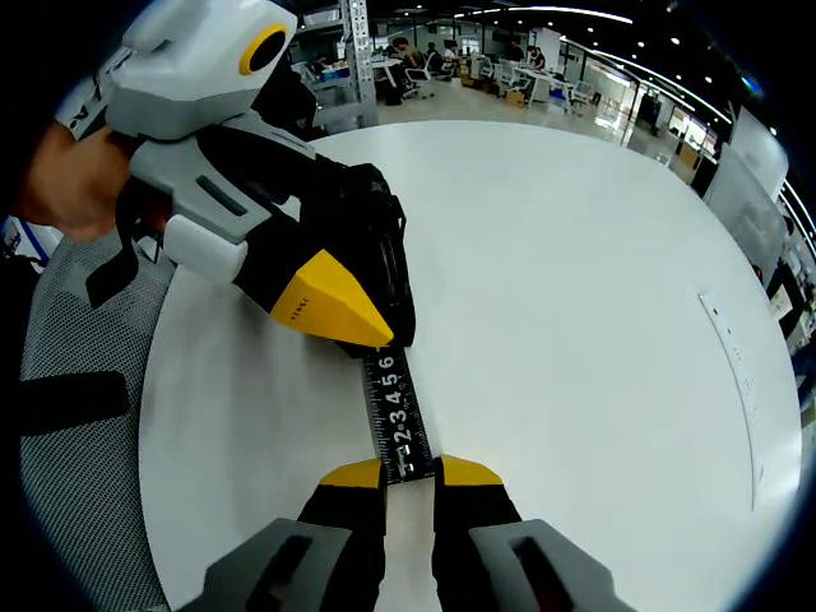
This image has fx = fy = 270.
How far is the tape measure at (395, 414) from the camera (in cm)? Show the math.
Actual size: about 2.3 cm
Opposite edges: (371, 421), (419, 408)
Apparent size = sqrt((419 - 371)^2 + (421 - 408)^2) = 50 px
Distance from the camera = focal length * actual size / apparent size = 270 * 2.3 / 50 = 12.4 cm
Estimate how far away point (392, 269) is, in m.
0.123
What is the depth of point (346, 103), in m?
0.786
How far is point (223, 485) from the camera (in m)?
0.116
